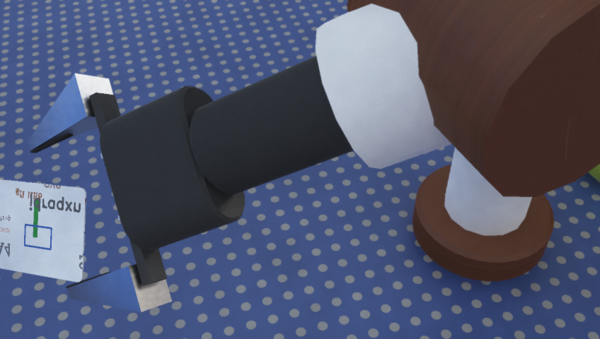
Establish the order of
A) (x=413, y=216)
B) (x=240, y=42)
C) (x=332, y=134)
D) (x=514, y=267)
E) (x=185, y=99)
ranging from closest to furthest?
1. (x=332, y=134)
2. (x=185, y=99)
3. (x=514, y=267)
4. (x=413, y=216)
5. (x=240, y=42)

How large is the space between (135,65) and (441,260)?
459 millimetres

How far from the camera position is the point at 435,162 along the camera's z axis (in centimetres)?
67.5

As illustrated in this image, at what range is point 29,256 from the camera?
1.254 ft

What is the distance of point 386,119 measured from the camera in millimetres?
262

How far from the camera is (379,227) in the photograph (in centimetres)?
61.2

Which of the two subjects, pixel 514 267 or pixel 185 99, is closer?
pixel 185 99

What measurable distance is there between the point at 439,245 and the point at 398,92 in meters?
0.33

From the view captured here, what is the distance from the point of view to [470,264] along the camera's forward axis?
55.1cm

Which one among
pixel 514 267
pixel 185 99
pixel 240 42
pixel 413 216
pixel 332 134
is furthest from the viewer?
pixel 240 42

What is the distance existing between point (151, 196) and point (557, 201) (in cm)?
45.1

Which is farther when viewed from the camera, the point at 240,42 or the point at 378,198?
the point at 240,42

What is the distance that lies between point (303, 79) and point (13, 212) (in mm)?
211

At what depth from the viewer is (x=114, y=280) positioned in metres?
0.34

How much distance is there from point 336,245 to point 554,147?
0.36m

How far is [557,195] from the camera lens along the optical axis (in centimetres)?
63.8

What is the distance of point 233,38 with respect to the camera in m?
0.85

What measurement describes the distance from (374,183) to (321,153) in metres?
0.37

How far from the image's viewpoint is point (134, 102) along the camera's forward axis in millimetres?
754

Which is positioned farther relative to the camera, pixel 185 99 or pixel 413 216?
pixel 413 216

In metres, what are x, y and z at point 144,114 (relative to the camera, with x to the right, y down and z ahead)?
(-0.079, -0.028, 0.326)

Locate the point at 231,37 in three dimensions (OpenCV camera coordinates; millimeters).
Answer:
(-90, -175, 850)

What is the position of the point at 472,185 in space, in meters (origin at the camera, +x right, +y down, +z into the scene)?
(0.142, 0.013, 0.528)
